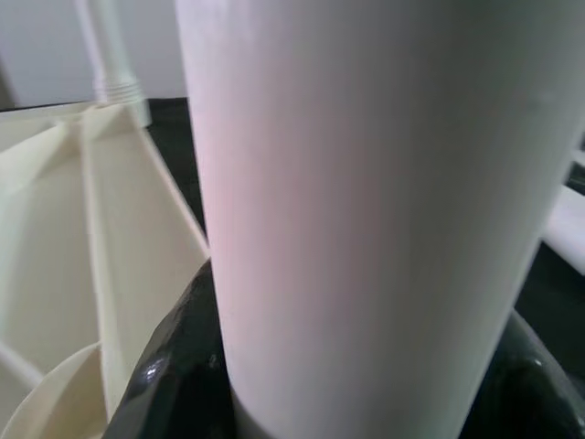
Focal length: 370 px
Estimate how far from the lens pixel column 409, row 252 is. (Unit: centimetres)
~5.0 centimetres
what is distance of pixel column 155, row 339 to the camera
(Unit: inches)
~2.5 inches
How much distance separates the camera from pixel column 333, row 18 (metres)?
~0.040 metres
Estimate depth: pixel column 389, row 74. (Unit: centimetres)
~4.1 centimetres
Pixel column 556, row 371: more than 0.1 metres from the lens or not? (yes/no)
no
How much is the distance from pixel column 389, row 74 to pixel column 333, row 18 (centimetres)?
~0.9 centimetres
